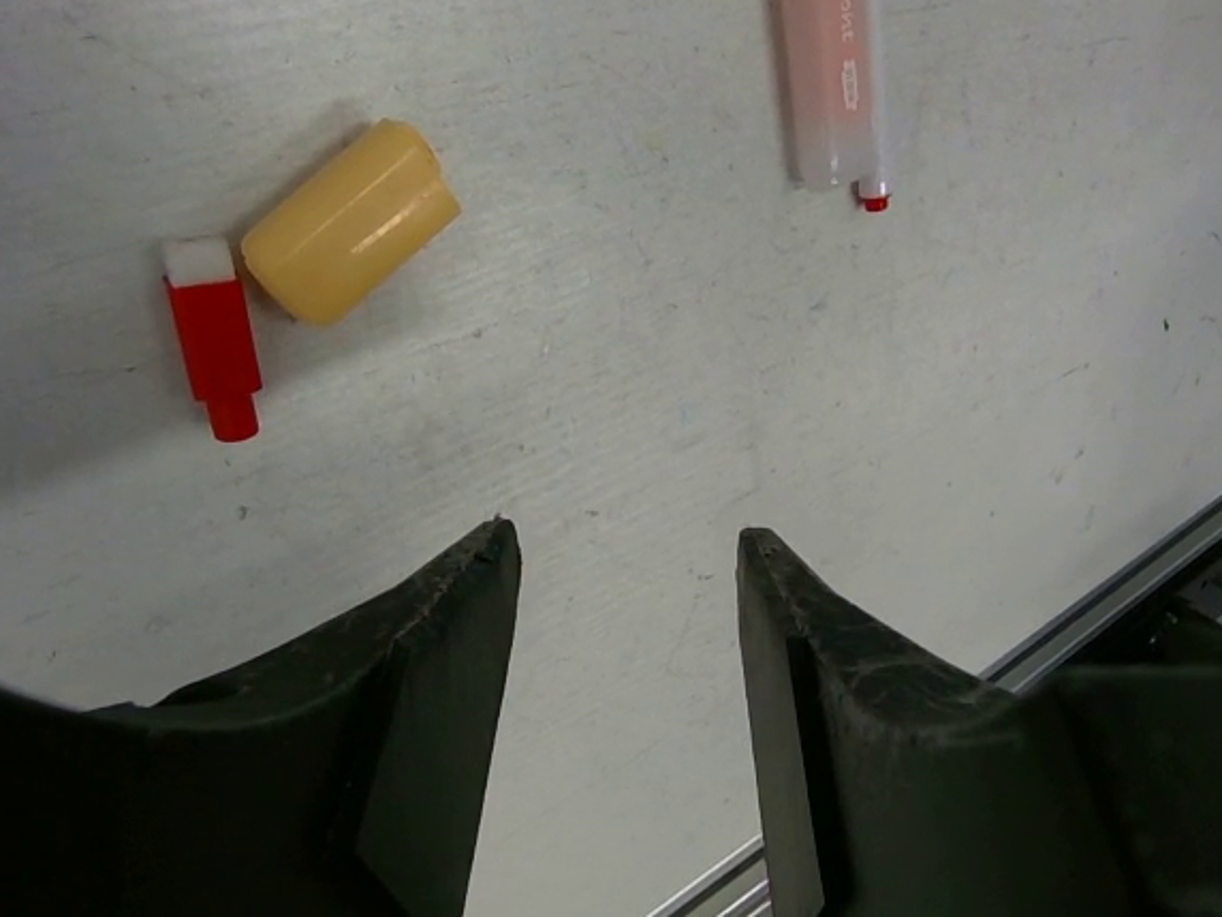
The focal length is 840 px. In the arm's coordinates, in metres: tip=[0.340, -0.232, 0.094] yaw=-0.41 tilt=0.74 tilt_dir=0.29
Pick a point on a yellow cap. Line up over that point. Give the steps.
Yellow cap: pixel (379, 201)
Going straight down, the gripper lands at: (453, 407)
Offset right in the image ≈ -0.018 m
Offset up in the image ≈ 0.053 m
Image right, in the arm's axes = (cos(yaw), sin(yaw)) = (cos(-0.41), sin(-0.41)) = (0.917, -0.399)
Image up, in the arm's axes = (-sin(yaw), cos(yaw)) = (0.399, 0.917)
Move = offset right × image right + offset up × image up = -0.018 × (0.917, -0.399) + 0.053 × (0.399, 0.917) = (0.005, 0.056) m
Target = tip + move = (0.340, -0.232) + (0.005, 0.056) = (0.345, -0.176) m
Length of the move = √(0.005² + 0.056²) = 0.056 m
Lined up to begin with (within 0.02 m)? 0.056 ≥ 0.02, so no
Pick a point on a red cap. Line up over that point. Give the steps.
Red cap: pixel (208, 308)
Going straight down, the gripper lands at: (453, 407)
Offset right in the image ≈ -0.050 m
Offset up in the image ≈ 0.036 m
Image right, in the arm's axes = (cos(yaw), sin(yaw)) = (cos(-0.41), sin(-0.41)) = (0.917, -0.399)
Image up, in the arm's axes = (-sin(yaw), cos(yaw)) = (0.399, 0.917)
Move = offset right × image right + offset up × image up = -0.050 × (0.917, -0.399) + 0.036 × (0.399, 0.917) = (-0.031, 0.053) m
Target = tip + move = (0.340, -0.232) + (-0.031, 0.053) = (0.309, -0.179) m
Length of the move = √((-0.031)² + 0.053²) = 0.061 m
Lined up to begin with (within 0.02 m)? 0.061 ≥ 0.02, so no
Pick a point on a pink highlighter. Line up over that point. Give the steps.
Pink highlighter: pixel (829, 9)
Going straight down, the gripper lands at: (453, 407)
Offset right in the image ≈ 0.102 m
Offset up in the image ≈ 0.090 m
Image right, in the arm's axes = (cos(yaw), sin(yaw)) = (cos(-0.41), sin(-0.41)) = (0.917, -0.399)
Image up, in the arm's axes = (-sin(yaw), cos(yaw)) = (0.399, 0.917)
Move = offset right × image right + offset up × image up = 0.102 × (0.917, -0.399) + 0.090 × (0.399, 0.917) = (0.129, 0.042) m
Target = tip + move = (0.340, -0.232) + (0.129, 0.042) = (0.469, -0.190) m
Length of the move = √(0.129² + 0.042²) = 0.136 m
Lined up to begin with (within 0.02 m)? 0.136 ≥ 0.02, so no
